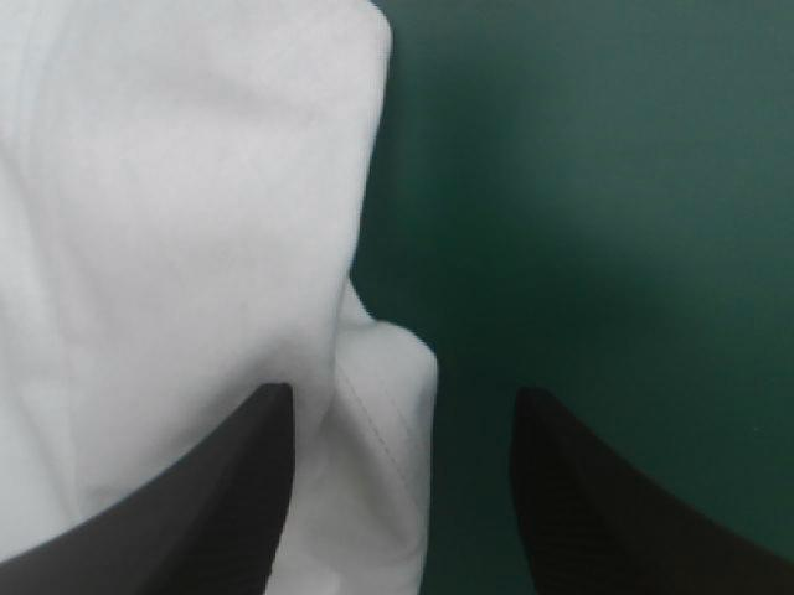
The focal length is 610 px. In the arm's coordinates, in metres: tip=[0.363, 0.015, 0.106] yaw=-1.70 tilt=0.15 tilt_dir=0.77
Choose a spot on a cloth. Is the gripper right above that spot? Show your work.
Cloth: pixel (186, 139)
Spot straight below the gripper: (407, 402)
Offset right in the picture ≈ -0.046 m
Offset up in the picture ≈ 0.054 m
Picture right, in the arm's axes = (cos(yaw), sin(yaw)) = (cos(-1.70), sin(-1.70)) = (-0.129, -0.992)
Picture up, in the arm's axes = (-sin(yaw), cos(yaw)) = (0.992, -0.129)
Move = offset right * picture right + offset up * picture up = -0.046 * (-0.129, -0.992) + 0.054 * (0.992, -0.129) = (0.060, 0.039) m
Goal = tip + move = (0.363, 0.015) + (0.060, 0.039) = (0.423, 0.054) m
Distance to move = sqrt(0.060^2 + 0.039^2) = 0.072 m
Lined up (within 0.02 m)? 0.072 >= 0.02, so no
